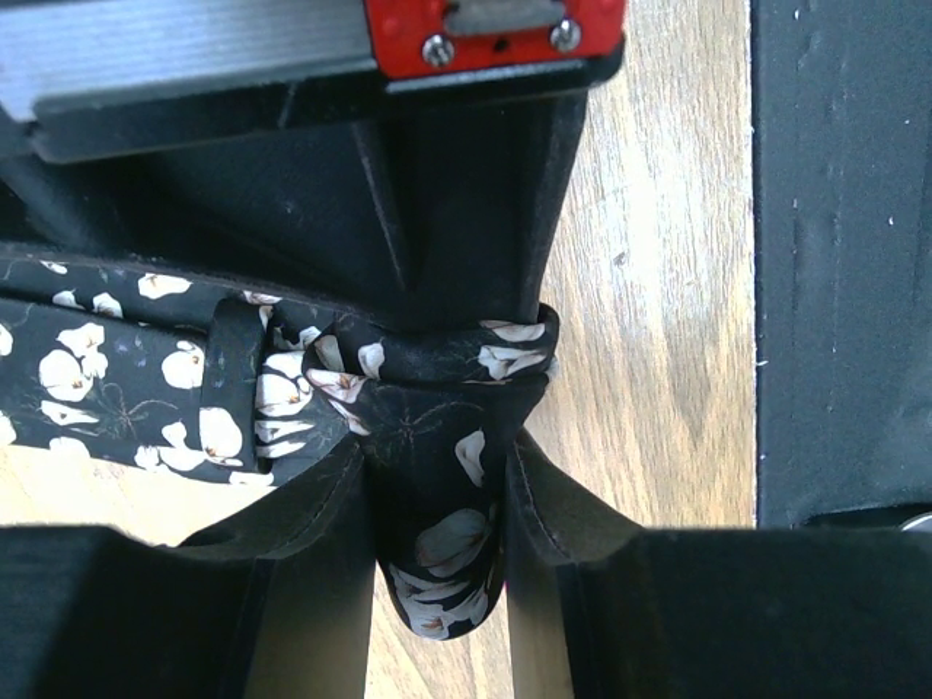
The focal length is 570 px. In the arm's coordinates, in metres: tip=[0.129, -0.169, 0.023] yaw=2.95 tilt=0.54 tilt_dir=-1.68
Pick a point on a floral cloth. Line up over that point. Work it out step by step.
Floral cloth: pixel (153, 372)
Spot straight below the gripper: (445, 428)
Gap right in the picture ≈ -0.074 m
Gap up in the picture ≈ 0.015 m
Picture right, in the arm's axes = (cos(yaw), sin(yaw)) = (cos(2.95), sin(2.95)) = (-0.982, 0.190)
Picture up, in the arm's axes = (-sin(yaw), cos(yaw)) = (-0.190, -0.982)
Move = gap right × picture right + gap up × picture up = -0.074 × (-0.982, 0.190) + 0.015 × (-0.190, -0.982) = (0.070, -0.029) m
New position = tip + move = (0.129, -0.169) + (0.070, -0.029) = (0.199, -0.198) m
Length of the move = √(0.070² + (-0.029)²) = 0.076 m
Lined up before moving (within 0.02 m)? 0.076 ≥ 0.02, so no
